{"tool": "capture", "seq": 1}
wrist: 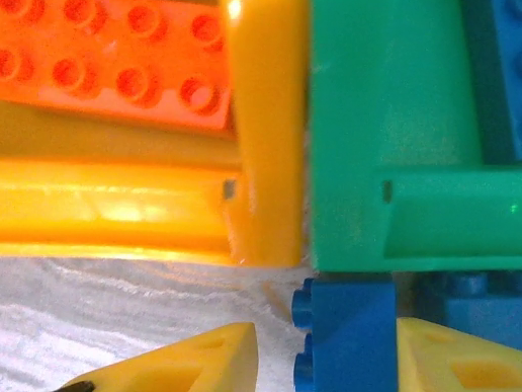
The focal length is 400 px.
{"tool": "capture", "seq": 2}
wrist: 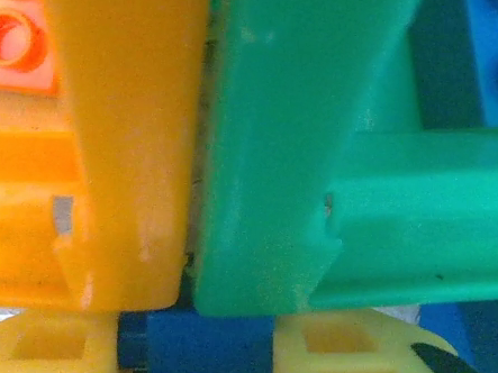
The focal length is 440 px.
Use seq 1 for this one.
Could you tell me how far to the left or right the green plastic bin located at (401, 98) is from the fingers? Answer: Right: 2.3cm.
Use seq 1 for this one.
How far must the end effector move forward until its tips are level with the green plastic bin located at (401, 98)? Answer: About 4.9cm.
